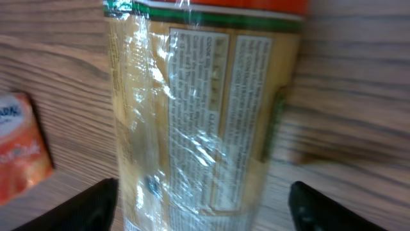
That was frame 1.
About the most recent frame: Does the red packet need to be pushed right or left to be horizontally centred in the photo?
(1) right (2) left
1
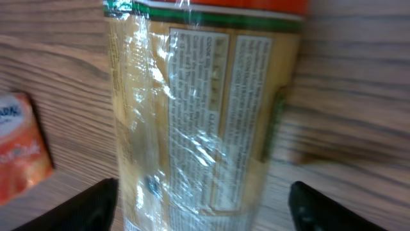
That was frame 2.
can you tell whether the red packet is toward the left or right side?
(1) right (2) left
2
